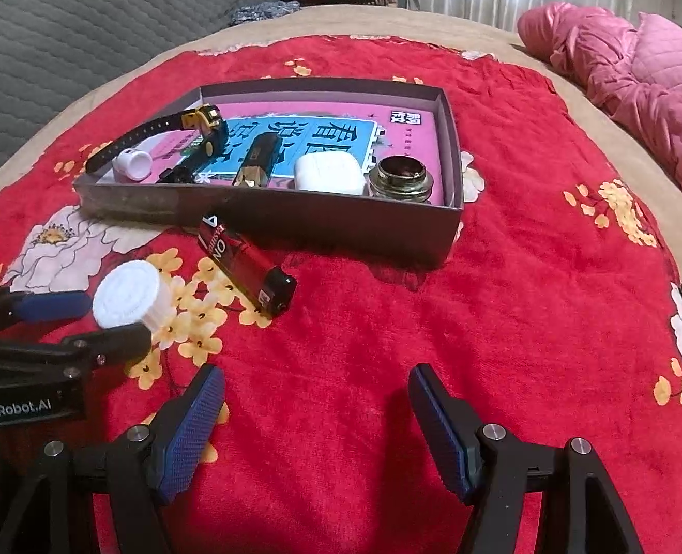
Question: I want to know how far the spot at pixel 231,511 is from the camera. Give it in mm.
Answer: I'd estimate 96 mm.

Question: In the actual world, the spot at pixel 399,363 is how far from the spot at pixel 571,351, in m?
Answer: It's about 0.10 m.

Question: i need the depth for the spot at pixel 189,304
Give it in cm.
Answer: That's 16 cm.

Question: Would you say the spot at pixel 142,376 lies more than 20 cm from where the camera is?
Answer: no

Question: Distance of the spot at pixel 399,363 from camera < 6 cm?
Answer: no

